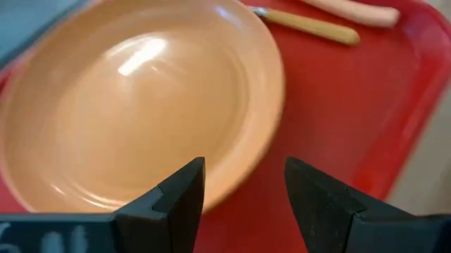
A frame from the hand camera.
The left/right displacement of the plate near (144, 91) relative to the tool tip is 9.8 centimeters to the left.
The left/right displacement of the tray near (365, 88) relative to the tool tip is 12.3 centimeters to the right.
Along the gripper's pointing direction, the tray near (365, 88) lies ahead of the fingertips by 12.2 centimeters.
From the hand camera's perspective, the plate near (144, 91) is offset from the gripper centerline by 1.0 centimeters up.
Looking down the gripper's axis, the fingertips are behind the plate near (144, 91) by 14.3 centimeters.
